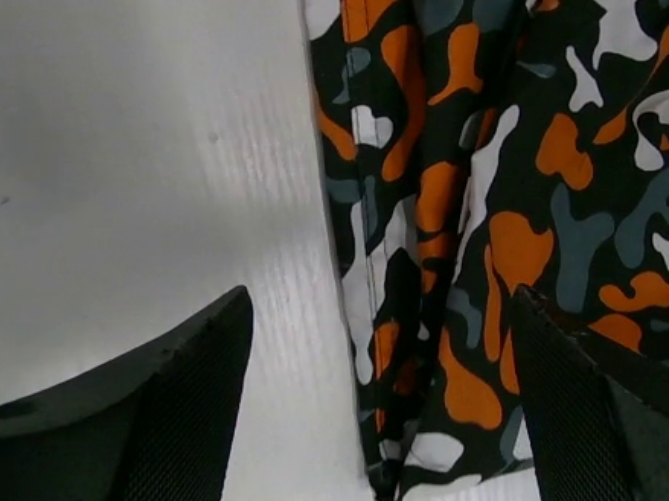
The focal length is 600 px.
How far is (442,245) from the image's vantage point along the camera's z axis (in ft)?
0.697

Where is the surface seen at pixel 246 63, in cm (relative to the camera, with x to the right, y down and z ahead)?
(-2.7, -5.6, 18.1)

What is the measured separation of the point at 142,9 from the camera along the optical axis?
166 millimetres

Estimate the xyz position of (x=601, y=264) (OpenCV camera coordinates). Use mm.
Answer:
(117, 6, 257)

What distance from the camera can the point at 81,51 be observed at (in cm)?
16.2

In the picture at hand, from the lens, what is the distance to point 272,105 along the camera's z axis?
18.8 cm

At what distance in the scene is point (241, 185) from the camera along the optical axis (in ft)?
0.616

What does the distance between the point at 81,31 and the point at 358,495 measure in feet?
0.600

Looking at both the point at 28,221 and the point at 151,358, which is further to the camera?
the point at 28,221

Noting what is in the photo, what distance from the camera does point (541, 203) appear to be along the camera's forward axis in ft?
0.746

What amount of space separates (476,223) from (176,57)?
109mm

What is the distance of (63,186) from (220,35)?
0.061m

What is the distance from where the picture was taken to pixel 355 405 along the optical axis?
0.735ft

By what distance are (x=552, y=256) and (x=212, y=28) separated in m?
0.157

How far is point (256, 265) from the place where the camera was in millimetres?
195

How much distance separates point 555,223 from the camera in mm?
237

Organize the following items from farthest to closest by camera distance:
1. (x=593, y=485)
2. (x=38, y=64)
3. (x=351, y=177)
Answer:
(x=351, y=177) > (x=38, y=64) > (x=593, y=485)

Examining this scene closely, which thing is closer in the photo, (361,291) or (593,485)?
(593,485)

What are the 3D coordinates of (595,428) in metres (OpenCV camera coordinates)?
(0.039, 0.027, 0.088)

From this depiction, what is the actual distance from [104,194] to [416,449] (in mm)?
134

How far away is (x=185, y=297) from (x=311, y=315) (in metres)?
0.044

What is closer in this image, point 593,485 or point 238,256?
point 593,485

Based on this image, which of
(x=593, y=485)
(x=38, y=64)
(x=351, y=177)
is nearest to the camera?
(x=593, y=485)
